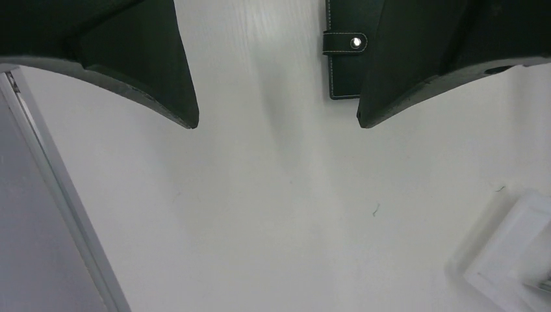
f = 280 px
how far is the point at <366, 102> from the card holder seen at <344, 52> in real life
I get 15.3 centimeters.

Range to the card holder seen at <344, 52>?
Maybe 26.9 centimeters.

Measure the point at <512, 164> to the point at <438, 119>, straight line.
I'd say 9.7 centimeters.

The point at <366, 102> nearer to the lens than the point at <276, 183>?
yes

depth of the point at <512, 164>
About 30.2 centimeters from the camera.

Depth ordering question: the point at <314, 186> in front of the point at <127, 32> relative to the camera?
no

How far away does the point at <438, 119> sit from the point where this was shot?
Somewhere near 29.6 centimeters.

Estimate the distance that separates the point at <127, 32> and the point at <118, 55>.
It comes to 0.9 centimeters.

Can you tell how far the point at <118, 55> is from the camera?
Approximately 7.4 centimeters.

